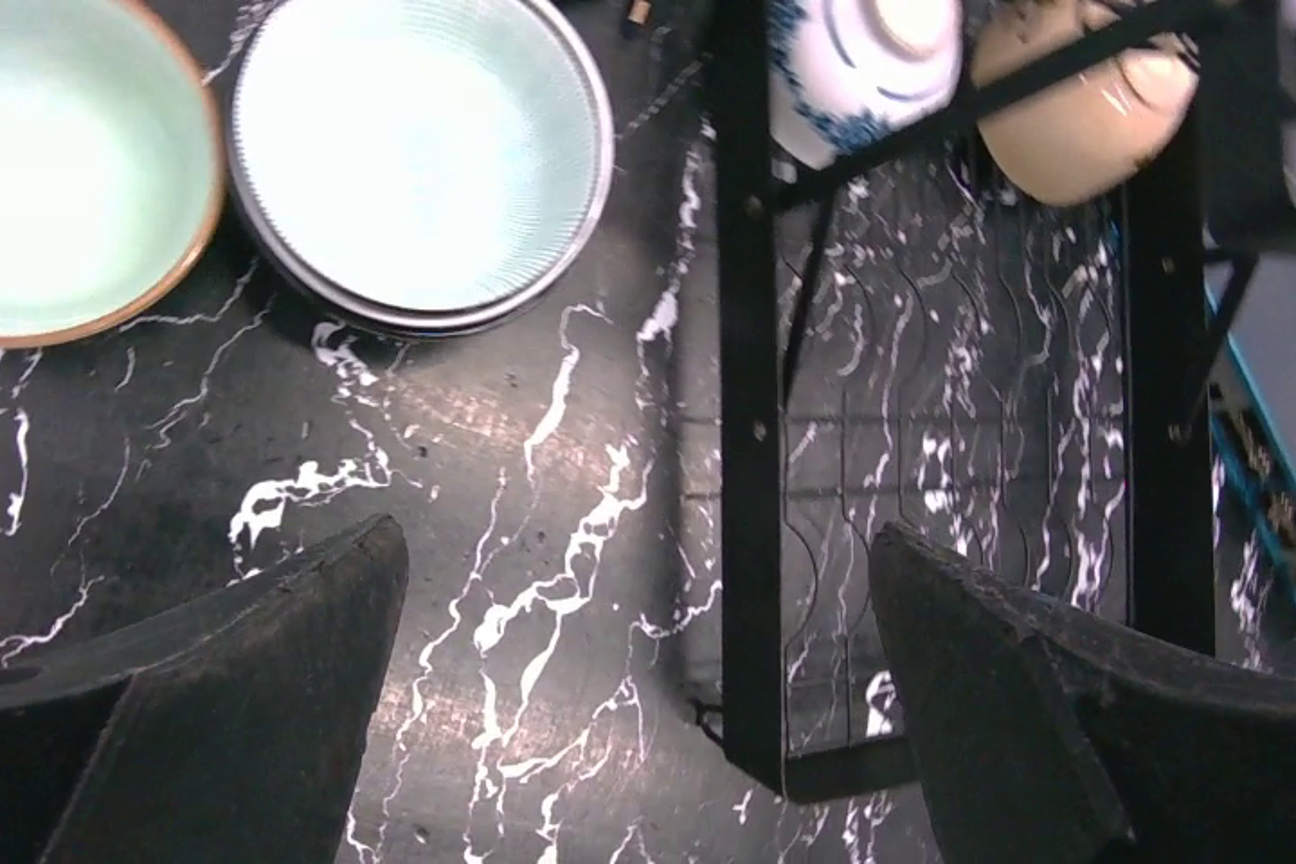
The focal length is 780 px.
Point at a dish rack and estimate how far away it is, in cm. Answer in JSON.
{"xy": [1104, 261], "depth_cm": 49.3}
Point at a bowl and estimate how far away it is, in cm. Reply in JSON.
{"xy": [422, 130], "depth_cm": 24.2}
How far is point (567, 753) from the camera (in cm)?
35.2
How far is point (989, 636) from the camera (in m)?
0.098
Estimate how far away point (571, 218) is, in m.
0.258
